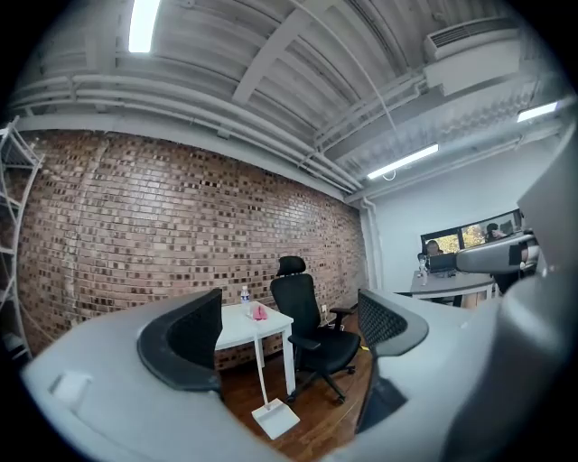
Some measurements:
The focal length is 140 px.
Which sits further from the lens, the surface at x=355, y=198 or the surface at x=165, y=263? surface at x=355, y=198
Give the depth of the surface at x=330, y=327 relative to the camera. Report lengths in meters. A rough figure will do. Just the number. 1.8
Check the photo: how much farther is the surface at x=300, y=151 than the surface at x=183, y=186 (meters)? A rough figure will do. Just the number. 0.7
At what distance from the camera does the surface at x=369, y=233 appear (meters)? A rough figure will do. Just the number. 3.2
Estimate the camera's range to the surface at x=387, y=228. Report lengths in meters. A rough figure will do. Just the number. 2.7
